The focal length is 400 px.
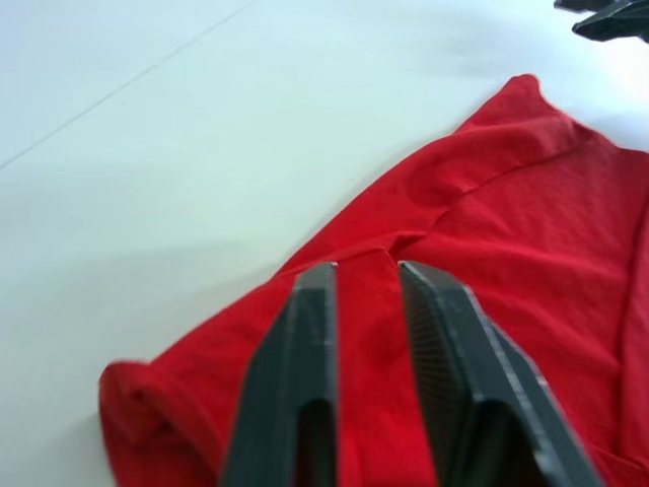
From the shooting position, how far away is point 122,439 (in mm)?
128

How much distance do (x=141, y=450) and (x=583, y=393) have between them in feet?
0.62

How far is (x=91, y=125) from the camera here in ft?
0.68

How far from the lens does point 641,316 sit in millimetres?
209

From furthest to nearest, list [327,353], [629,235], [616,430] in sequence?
[629,235], [616,430], [327,353]

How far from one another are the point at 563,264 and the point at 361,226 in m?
0.11

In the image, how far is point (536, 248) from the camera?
0.723 feet

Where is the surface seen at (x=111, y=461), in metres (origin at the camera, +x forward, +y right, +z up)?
(0.126, -0.068, -0.070)

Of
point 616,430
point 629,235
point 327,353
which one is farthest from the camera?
point 629,235

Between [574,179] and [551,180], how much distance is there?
0.02 metres

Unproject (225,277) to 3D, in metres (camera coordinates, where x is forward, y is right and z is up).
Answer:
(0.175, -0.044, -0.016)

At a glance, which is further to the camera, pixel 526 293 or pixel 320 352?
pixel 526 293

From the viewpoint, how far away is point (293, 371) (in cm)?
6.1

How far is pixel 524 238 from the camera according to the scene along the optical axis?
0.734 feet

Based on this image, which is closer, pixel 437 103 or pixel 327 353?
pixel 327 353

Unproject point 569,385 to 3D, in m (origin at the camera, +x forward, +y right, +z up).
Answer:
(0.184, 0.115, -0.067)

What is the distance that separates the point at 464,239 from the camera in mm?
216

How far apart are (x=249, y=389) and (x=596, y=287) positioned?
0.728ft

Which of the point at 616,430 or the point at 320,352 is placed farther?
the point at 616,430

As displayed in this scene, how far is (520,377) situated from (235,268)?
0.452ft

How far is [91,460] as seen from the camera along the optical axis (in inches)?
4.94

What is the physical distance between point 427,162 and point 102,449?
8.22 inches

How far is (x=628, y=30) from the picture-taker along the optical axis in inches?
10.85
